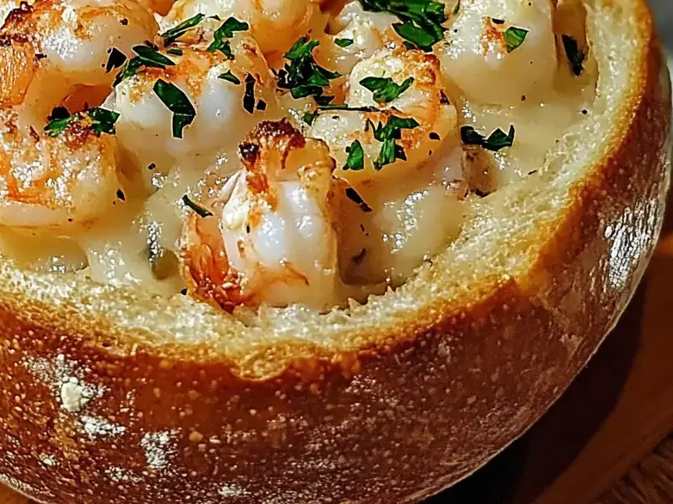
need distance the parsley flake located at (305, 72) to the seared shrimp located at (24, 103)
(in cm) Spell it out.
five centimetres
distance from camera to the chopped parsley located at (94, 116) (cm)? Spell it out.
thirty centimetres
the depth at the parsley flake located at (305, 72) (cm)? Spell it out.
thirty-one centimetres
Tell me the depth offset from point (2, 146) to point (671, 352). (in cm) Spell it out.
six centimetres
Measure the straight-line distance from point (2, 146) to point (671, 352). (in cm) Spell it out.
fifteen centimetres
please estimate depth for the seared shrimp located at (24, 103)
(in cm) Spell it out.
thirty centimetres
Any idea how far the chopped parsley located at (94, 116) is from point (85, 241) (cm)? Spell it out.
two centimetres
